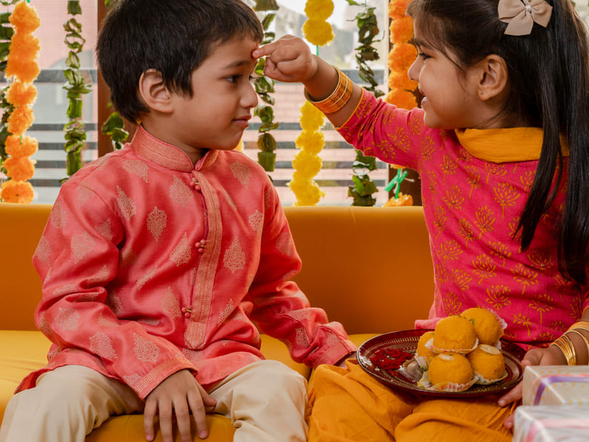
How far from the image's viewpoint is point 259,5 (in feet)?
6.97

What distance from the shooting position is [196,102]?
138 cm

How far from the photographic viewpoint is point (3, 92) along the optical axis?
219 centimetres

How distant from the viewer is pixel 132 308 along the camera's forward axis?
137 cm

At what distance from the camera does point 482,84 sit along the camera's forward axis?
4.39 feet

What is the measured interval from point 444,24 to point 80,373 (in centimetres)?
85

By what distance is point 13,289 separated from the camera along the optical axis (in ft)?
6.31

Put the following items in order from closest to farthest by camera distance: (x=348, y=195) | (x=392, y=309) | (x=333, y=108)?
(x=333, y=108)
(x=392, y=309)
(x=348, y=195)

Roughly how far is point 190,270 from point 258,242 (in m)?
0.15

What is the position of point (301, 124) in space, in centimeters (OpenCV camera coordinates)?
(2, -27, 216)

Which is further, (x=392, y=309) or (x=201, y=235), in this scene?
(x=392, y=309)

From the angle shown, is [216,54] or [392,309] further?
[392,309]

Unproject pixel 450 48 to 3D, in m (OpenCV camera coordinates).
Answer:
(0.28, -0.31, 1.34)

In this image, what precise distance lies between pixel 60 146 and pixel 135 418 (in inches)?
52.7

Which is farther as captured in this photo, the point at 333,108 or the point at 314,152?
the point at 314,152

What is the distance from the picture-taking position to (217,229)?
1.41 metres

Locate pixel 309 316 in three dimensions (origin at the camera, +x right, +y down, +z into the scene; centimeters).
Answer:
(3, 19, 153)

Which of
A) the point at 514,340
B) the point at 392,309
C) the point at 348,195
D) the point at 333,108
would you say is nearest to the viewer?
the point at 514,340

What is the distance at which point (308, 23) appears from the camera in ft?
6.83

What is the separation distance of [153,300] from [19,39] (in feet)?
3.66

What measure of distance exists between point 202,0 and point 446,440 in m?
0.87

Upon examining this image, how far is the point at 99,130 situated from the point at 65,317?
1.18 m

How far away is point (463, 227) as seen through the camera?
4.57 feet
